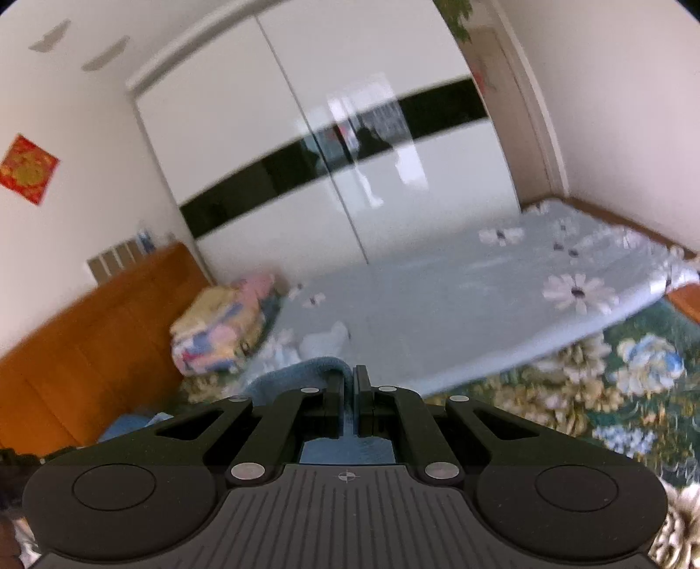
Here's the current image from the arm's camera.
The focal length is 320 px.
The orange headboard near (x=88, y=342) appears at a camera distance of 1049 millimetres.
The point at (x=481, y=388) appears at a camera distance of 711 millimetres.
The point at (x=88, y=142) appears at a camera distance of 1339 millimetres.
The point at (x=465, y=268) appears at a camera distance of 1206 millimetres.
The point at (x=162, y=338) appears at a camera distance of 1455 millimetres.
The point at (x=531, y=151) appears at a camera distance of 2820 millimetres.
